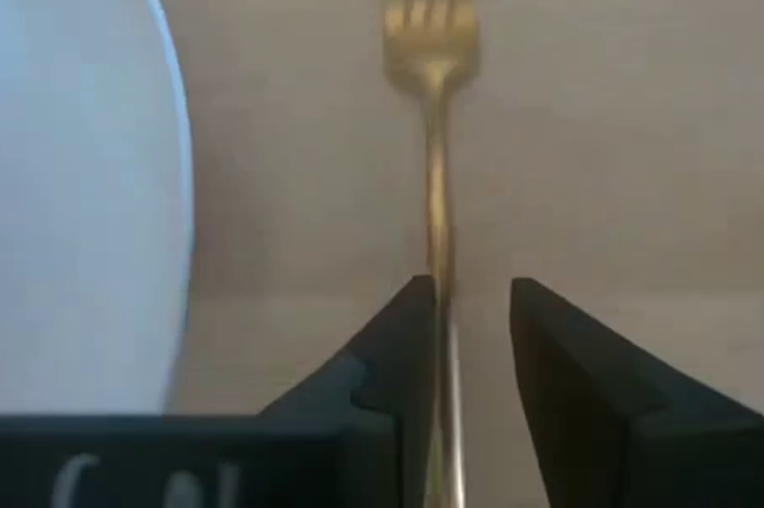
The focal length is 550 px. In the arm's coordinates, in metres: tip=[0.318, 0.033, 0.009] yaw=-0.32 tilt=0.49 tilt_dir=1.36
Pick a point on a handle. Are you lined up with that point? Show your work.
Handle: pixel (443, 241)
Spot straight below the gripper: (477, 293)
Gap right in the picture ≈ -0.009 m
Gap up in the picture ≈ 0.013 m
Picture right, in the arm's axes = (cos(yaw), sin(yaw)) = (cos(-0.32), sin(-0.32)) = (0.949, -0.315)
Picture up, in the arm's axes = (-sin(yaw), cos(yaw)) = (0.315, 0.949)
Move = gap right × picture right + gap up × picture up = -0.009 × (0.949, -0.315) + 0.013 × (0.315, 0.949) = (-0.004, 0.015) m
Target = tip + move = (0.318, 0.033) + (-0.004, 0.015) = (0.314, 0.048) m
Distance to move = √((-0.004)² + 0.015²) = 0.016 m
Lined up (within 0.02 m)? 0.016 < 0.02, so yes
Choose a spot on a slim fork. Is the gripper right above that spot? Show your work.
Slim fork: pixel (431, 21)
Spot straight below the gripper: (477, 293)
Gap right in the picture ≈ -0.012 m
Gap up in the picture ≈ 0.071 m
Picture right, in the arm's axes = (cos(yaw), sin(yaw)) = (cos(-0.32), sin(-0.32)) = (0.949, -0.315)
Picture up, in the arm's axes = (-sin(yaw), cos(yaw)) = (0.315, 0.949)
Move = gap right × picture right + gap up × picture up = -0.012 × (0.949, -0.315) + 0.071 × (0.315, 0.949) = (0.011, 0.071) m
Target = tip + move = (0.318, 0.033) + (0.011, 0.071) = (0.329, 0.104) m
Distance to move = √(0.011² + 0.071²) = 0.072 m
Lined up (within 0.02 m)? 0.072 ≥ 0.02, so no
